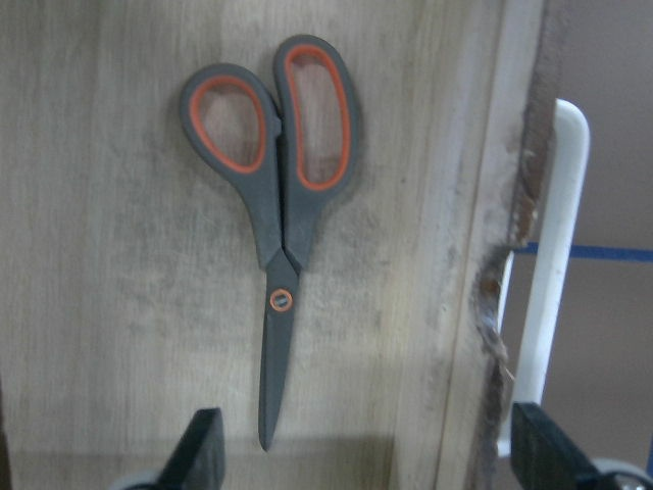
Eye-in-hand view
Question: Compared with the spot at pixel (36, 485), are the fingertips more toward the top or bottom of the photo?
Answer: The fingertips are closer to the top edge than the spot at pixel (36, 485).

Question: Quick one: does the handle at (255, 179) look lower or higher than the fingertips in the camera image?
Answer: The handle at (255, 179) is higher in the camera image.

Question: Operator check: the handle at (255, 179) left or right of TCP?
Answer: Left.

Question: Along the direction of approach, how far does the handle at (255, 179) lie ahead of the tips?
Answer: Approximately 0.038 metres.

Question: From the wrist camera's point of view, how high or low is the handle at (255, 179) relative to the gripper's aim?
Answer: 0.081 metres up in the tool frame.

